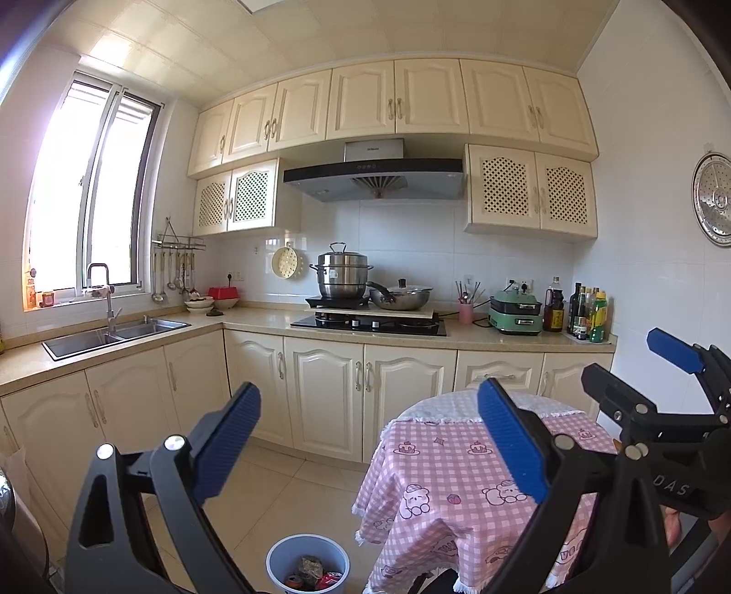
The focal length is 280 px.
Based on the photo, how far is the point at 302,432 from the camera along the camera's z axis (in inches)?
54.46

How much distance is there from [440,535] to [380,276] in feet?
5.00

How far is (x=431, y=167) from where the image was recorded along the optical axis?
1.15 metres

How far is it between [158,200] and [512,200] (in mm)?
2142

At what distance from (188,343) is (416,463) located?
46.76 inches

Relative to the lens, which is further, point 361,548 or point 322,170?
point 322,170

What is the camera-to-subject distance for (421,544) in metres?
0.36

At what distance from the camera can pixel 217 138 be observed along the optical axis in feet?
4.93

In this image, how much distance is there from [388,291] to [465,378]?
52.4 cm

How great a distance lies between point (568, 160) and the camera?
1113 millimetres

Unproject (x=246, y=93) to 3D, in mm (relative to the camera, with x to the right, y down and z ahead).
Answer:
(-848, -1482, 1416)

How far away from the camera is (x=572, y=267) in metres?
1.45

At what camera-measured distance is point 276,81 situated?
134.2cm

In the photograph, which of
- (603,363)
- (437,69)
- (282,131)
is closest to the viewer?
(603,363)

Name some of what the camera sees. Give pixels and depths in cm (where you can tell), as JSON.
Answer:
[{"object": "small blue-grey bin", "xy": [307, 564]}, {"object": "round table", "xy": [462, 485], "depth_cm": 41.1}]

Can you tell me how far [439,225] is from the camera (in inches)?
64.87

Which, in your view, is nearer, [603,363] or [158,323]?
[603,363]

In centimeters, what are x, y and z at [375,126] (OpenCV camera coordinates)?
(4.1, -92.5, 124.4)
